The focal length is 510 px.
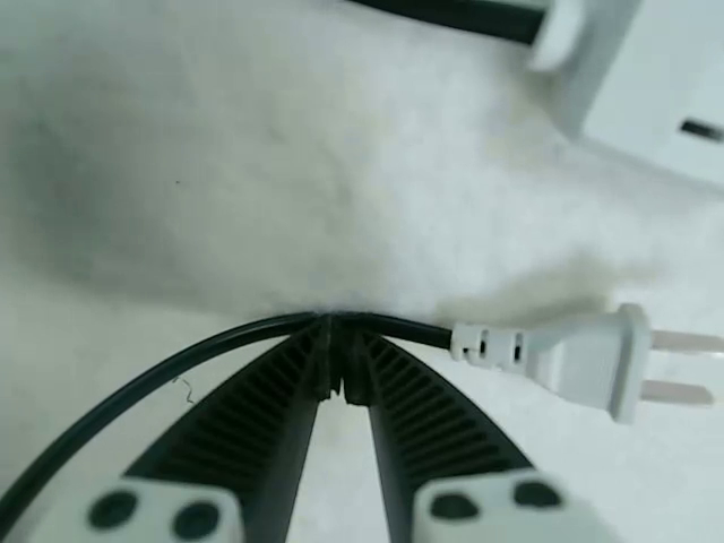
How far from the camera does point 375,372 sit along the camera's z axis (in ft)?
0.366

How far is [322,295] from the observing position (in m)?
0.145

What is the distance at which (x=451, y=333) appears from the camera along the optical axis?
144 millimetres

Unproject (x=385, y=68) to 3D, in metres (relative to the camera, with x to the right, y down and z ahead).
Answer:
(0.003, -0.045, 0.113)

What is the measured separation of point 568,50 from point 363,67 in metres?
0.043

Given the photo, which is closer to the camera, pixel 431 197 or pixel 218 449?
pixel 218 449

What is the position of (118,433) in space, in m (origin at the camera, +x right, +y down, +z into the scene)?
(-0.081, 0.051, 0.163)

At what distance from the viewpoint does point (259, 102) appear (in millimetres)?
117

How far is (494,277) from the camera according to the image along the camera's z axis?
5.54 inches

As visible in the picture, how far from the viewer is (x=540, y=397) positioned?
0.157m

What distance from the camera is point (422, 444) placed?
0.303 ft

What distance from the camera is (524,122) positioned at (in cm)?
12.0

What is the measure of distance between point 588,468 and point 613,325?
7.1 centimetres

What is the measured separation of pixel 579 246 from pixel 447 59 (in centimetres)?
6.0

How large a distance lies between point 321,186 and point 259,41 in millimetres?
35

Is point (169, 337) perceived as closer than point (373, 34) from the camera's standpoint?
No

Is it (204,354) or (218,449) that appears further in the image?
(204,354)

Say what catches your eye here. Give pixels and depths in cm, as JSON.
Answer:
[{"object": "loose two-prong plug", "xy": [583, 363], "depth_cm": 13.0}, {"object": "white outlet socket", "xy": [668, 68], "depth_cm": 9.7}]
